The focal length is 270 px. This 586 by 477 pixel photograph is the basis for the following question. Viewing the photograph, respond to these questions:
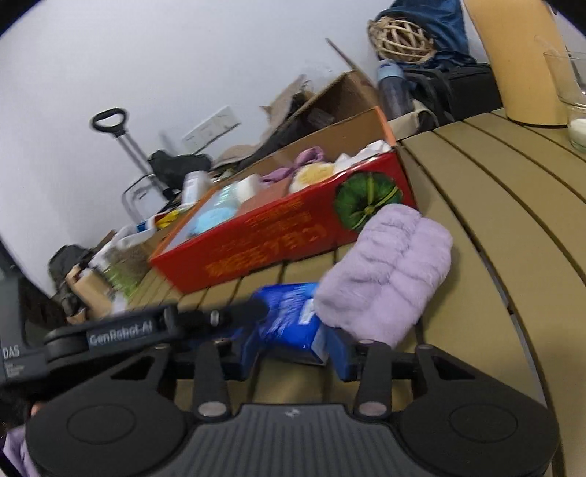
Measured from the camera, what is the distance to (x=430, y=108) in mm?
381

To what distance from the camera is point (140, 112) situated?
0.897 meters

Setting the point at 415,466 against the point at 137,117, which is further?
the point at 137,117

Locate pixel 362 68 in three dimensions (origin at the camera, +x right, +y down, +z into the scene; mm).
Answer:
(232, -664, 721)

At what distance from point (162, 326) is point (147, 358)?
0.064m

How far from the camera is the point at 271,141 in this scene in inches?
19.07

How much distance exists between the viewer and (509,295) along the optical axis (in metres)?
0.121

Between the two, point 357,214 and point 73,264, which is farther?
point 73,264

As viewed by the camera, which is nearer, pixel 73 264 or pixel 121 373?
pixel 121 373

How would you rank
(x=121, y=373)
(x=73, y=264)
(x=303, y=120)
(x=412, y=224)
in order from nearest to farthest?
(x=121, y=373), (x=412, y=224), (x=303, y=120), (x=73, y=264)

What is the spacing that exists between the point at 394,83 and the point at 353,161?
358 millimetres

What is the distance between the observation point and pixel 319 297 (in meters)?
0.142

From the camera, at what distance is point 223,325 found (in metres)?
0.161

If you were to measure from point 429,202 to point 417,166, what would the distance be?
0.094m

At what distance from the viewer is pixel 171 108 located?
890mm

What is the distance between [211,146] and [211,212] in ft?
2.375

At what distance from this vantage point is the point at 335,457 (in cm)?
4.2

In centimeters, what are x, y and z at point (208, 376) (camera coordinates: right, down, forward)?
(-2.5, 3.2, 7.1)

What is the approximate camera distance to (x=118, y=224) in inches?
49.89

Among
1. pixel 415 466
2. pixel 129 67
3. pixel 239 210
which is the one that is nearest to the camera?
pixel 415 466

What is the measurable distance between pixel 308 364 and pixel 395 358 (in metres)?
0.090

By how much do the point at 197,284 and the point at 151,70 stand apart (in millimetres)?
1031

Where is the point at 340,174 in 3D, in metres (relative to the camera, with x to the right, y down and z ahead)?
(0.036, -0.069, 0.200)
